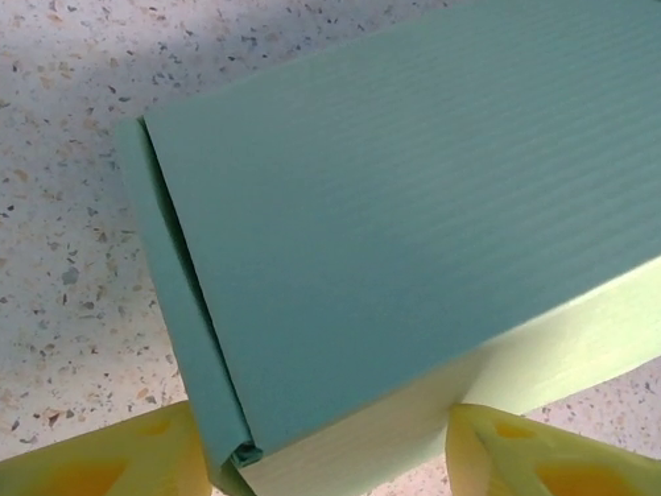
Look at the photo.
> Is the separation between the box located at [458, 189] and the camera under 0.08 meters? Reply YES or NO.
NO.
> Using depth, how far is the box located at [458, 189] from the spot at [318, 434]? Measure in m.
0.052 meters.
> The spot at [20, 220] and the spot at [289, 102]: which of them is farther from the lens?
The spot at [20, 220].
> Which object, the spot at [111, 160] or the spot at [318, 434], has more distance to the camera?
The spot at [111, 160].
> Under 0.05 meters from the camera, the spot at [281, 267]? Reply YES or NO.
NO.
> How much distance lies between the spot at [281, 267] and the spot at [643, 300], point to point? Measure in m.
0.067 meters.
